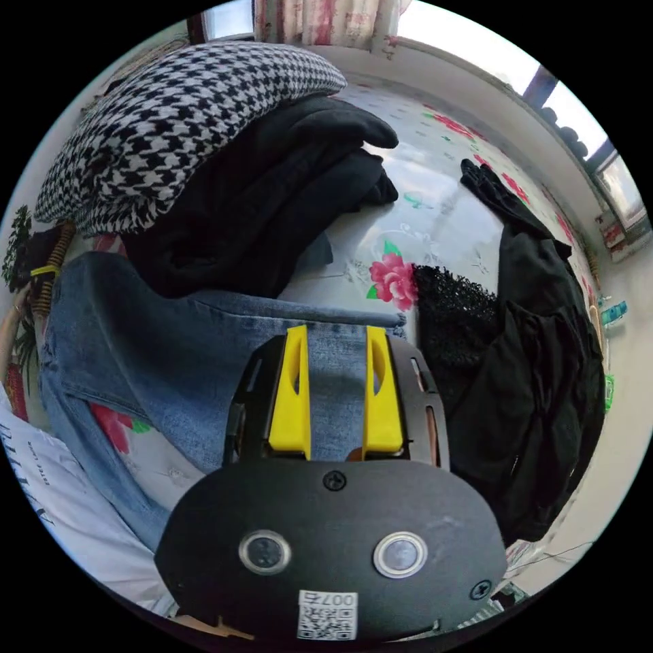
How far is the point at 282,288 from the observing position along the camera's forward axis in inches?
8.21

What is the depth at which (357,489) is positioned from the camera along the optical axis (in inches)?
1.63

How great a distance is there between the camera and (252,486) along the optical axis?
0.041 m

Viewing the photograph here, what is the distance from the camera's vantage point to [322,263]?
0.222 m

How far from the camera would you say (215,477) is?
42 mm

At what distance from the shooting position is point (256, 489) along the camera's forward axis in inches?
1.61

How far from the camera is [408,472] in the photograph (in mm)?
44

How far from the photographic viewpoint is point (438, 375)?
198mm
